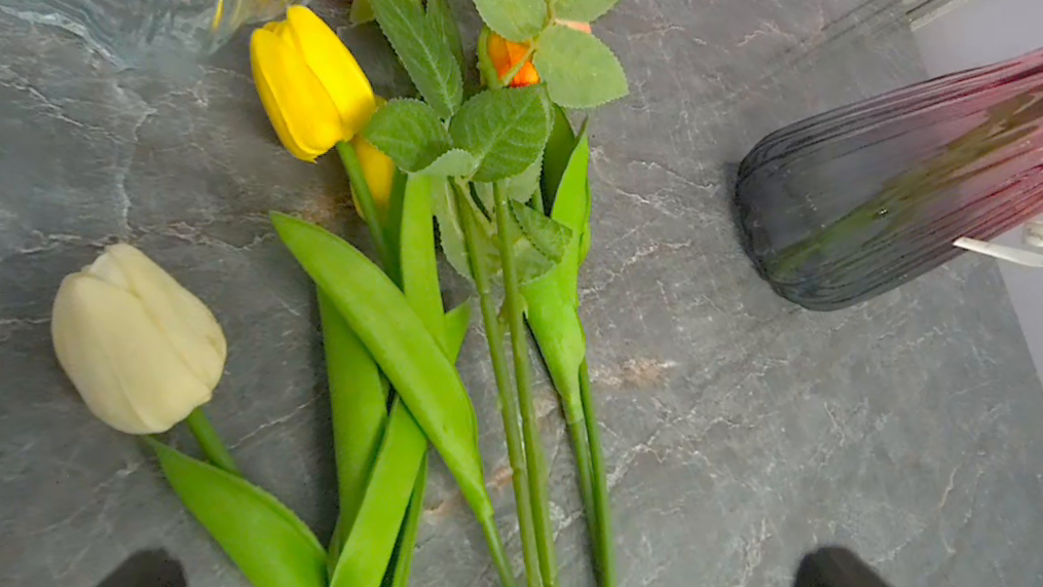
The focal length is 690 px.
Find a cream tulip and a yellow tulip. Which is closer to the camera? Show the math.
Cream tulip: at (138, 340), depth ~ 16.7 cm
Yellow tulip: at (317, 92), depth ~ 21.6 cm
Comparison: 16.7 < 21.6
Answer: cream tulip
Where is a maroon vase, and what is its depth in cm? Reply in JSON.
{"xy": [926, 164], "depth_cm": 34.3}
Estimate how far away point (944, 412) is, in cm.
48.4
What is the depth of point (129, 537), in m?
0.181
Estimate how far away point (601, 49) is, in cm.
31.1
